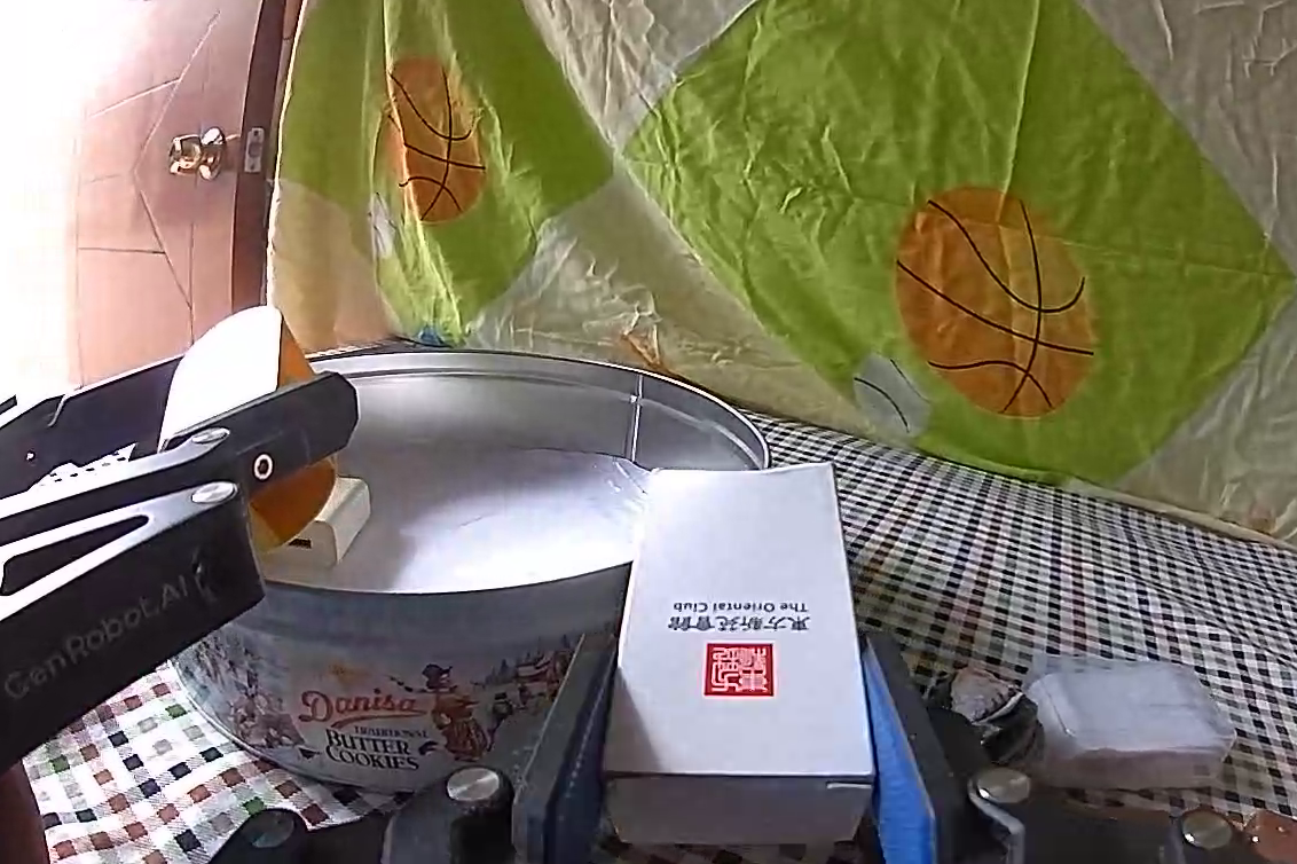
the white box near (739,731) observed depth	99mm
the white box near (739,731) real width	39mm
